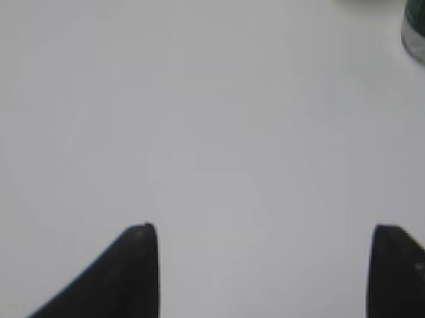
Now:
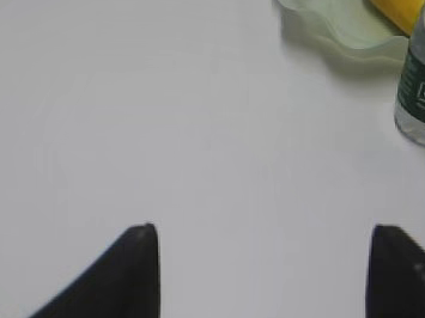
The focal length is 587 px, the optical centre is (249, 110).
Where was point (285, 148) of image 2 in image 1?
[284, 74]
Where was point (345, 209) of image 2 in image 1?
[348, 139]
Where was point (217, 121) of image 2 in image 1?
[210, 46]
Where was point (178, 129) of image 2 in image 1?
[169, 56]
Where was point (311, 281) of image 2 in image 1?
[312, 216]
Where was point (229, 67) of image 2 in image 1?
out of view
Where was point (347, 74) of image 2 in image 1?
out of view
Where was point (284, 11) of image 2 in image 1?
out of view
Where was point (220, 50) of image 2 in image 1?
out of view
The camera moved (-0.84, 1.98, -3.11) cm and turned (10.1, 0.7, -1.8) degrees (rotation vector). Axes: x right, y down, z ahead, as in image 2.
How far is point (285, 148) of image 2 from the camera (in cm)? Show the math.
Same point in image 1: (284, 74)
Lens distortion: small
With the camera's turn undone = (284, 74) rotated by (-10.1, -0.7, 1.8) degrees = (276, 179)
Shift in y = 179 - 148 = 31 px
Pixels from centre = 179 - 110 = 69 px
Depth = (focal length * move down - pixels from centre * move ahead) / shift = (587 * 1.98 - 69 * (-3.11)) / 31 = (1162.26 - (-214.59)) / 31 = 1376.85 / 31 = 44.4 cm
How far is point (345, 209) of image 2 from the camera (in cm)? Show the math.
Same point in image 1: (348, 139)
Lens distortion: small
With the camera's turn undone = (348, 139) rotated by (-10.1, -0.7, 1.8) degrees = (340, 248)
Shift in y = 248 - 209 = 39 px
Pixels from centre = 248 - 110 = 138 px
Depth = (focal length * move down - pixels from centre * move ahead) / shift = (587 * 1.98 - 138 * (-3.11)) / 39 = (1162.26 - (-429.18)) / 39 = 1591.44 / 39 = 40.8 cm
